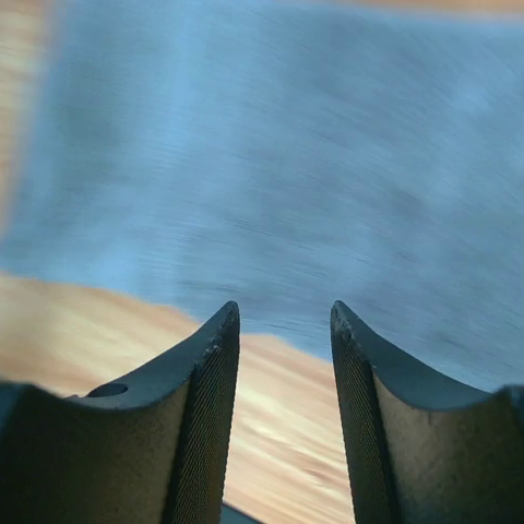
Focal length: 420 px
How far forward of the tool tip is the large plain grey terry towel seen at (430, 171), along the tool axis, in metres? Leave out the unit. 0.105
Relative to my gripper, is the large plain grey terry towel on the left or the right? right
